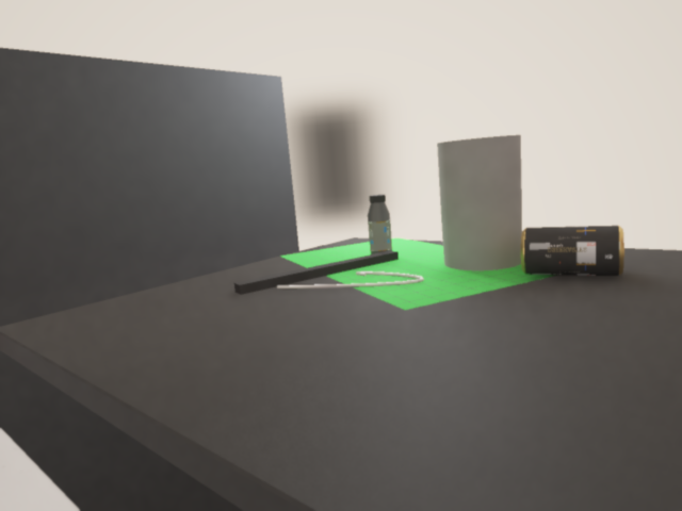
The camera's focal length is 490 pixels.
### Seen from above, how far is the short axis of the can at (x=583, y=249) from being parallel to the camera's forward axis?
about 26 deg

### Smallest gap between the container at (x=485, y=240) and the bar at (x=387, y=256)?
about 8.9 cm

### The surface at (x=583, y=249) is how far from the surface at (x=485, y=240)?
about 13.9 cm

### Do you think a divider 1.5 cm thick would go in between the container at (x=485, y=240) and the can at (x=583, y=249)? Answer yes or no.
yes

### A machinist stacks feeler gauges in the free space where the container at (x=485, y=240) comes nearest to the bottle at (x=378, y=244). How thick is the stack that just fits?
about 11.4 cm

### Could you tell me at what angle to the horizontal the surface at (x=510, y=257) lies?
about 89 deg

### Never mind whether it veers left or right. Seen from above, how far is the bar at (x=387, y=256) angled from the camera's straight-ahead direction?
about 58 deg

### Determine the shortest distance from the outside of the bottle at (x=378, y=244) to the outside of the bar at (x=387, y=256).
about 0.6 cm

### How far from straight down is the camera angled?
about 80 deg

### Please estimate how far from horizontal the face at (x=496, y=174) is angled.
about 90 deg

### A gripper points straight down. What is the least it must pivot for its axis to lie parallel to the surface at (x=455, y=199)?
about 0 deg

